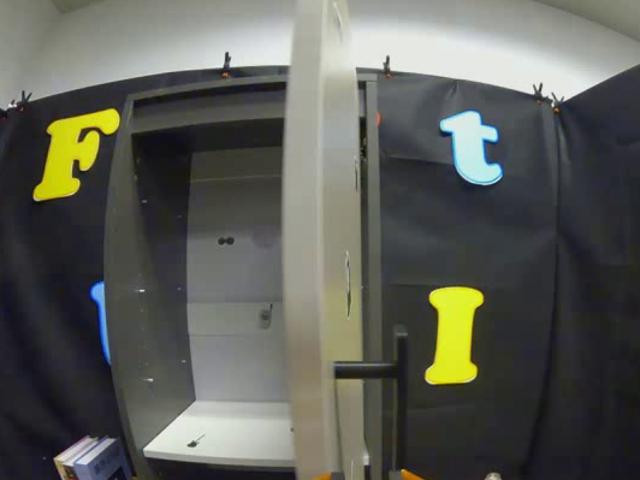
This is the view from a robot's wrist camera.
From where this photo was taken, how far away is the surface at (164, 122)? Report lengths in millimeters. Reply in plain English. The surface at (164, 122) is at a depth of 562 millimetres.
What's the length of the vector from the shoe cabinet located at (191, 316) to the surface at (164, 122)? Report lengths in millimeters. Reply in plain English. The Euclidean distance from the shoe cabinet located at (191, 316) to the surface at (164, 122) measures 443 millimetres.
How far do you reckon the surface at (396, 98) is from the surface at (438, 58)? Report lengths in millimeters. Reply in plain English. The surface at (438, 58) lies at a distance from the surface at (396, 98) of about 277 millimetres.
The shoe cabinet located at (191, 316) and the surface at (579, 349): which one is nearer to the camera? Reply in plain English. Between the shoe cabinet located at (191, 316) and the surface at (579, 349), the lens is nearest to the shoe cabinet located at (191, 316).
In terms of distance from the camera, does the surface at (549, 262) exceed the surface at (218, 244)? Yes.
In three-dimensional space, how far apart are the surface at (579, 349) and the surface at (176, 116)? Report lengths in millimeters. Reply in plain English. As the crow flies, the surface at (579, 349) to the surface at (176, 116) is 1190 millimetres.
